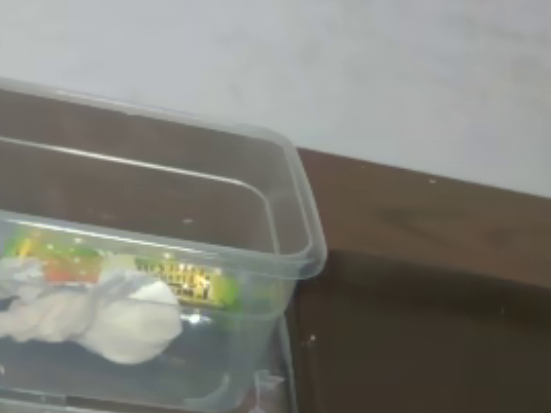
1. In three-dimensional space, how far apart are point (506,399) and point (151,261)?
Roughly 23.1 cm.
2. In three-dimensional space, how far apart are point (490,292) and point (395,114)?
Roughly 20.5 cm.
3. In three-dimensional space, how far apart are point (508,346) and point (46,56)?
Roughly 42.5 cm.
4. How much distance separates the camera from point (508,346)?
Roughly 42.7 cm.
